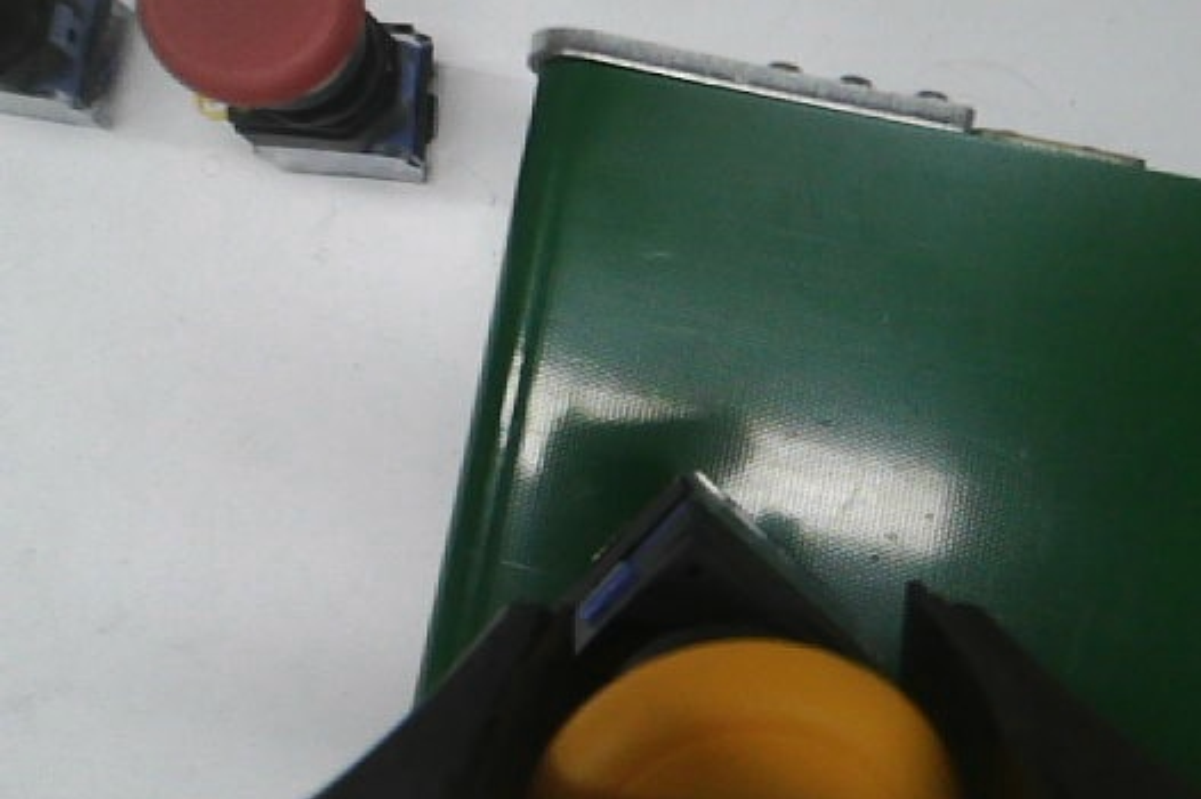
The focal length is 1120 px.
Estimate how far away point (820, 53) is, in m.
0.272
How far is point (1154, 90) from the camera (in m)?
0.277
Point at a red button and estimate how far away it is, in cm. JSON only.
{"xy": [252, 10], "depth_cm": 19.1}
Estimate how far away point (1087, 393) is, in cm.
20.3
